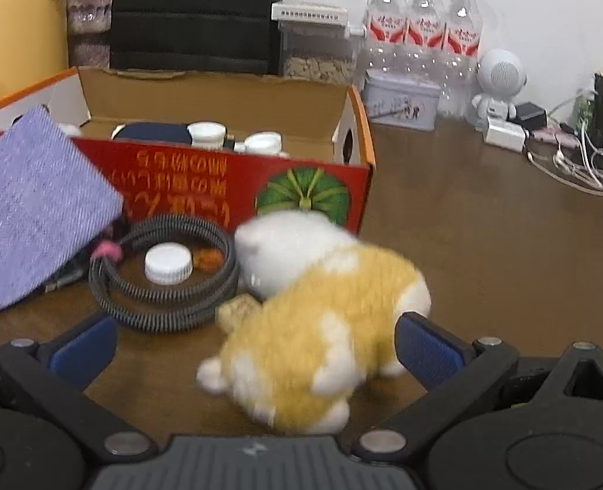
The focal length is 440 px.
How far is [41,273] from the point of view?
0.717 feet

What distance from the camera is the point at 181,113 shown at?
0.47 metres

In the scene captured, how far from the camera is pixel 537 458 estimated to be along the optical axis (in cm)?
5.1

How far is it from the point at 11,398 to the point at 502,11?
2.535 feet

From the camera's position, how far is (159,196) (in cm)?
27.4

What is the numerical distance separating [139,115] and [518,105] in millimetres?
597

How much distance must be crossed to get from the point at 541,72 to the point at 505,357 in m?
0.74

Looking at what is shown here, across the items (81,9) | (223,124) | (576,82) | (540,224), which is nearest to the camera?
(540,224)

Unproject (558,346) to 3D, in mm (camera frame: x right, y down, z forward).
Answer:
(166, 67, 240)

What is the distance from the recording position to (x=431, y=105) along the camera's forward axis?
0.57 meters

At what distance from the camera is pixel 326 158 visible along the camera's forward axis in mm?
443

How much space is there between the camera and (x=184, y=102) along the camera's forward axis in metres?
0.46

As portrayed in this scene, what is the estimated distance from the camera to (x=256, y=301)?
23.4cm

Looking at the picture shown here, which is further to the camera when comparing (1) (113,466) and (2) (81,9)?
(2) (81,9)

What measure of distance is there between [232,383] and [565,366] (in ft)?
0.41

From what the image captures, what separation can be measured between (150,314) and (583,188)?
0.53 meters

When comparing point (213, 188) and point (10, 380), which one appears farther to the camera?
point (213, 188)

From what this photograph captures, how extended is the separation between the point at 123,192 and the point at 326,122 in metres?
0.26

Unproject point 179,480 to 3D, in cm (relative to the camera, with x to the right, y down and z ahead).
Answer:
(-1.5, 3.1, 4.9)

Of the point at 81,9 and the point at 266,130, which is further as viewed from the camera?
the point at 81,9

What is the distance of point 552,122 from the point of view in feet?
2.16

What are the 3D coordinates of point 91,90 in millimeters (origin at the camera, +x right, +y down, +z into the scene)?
(-249, -183, 455)

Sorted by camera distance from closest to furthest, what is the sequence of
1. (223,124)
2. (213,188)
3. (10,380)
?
(10,380)
(213,188)
(223,124)
